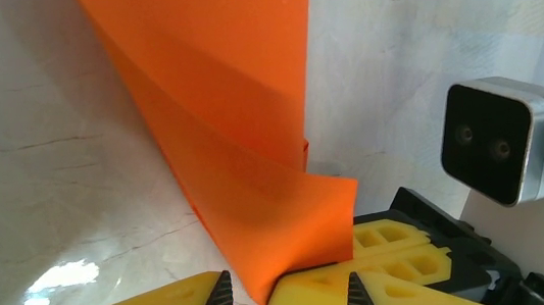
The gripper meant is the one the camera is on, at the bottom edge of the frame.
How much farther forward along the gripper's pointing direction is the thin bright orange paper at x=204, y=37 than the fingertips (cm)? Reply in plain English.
It's 4 cm.
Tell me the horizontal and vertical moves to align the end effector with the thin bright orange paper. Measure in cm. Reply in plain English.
Adjust 2 cm to the left and 5 cm up.
